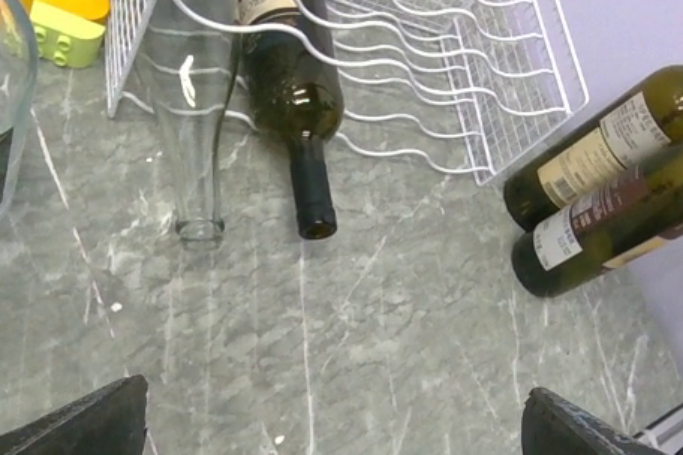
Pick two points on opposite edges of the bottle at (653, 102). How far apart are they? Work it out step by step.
True size ≈ 5.8 cm
Opposite edges: (642, 81), (673, 140)
Size in the image = √((673 − 642)² + (140 − 81)²) = 67 px
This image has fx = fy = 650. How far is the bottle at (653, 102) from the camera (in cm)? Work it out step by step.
Depth = focal length × true size / size in the image = 650 × 5.8 / 67 = 56.3 cm
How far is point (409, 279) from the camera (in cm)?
57.6
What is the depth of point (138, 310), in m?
0.435
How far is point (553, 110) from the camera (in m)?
0.577
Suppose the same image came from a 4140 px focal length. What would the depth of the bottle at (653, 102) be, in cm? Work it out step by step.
Depth = focal length × true size / size in the image = 4140 × 5.8 / 67 = 358.4 cm
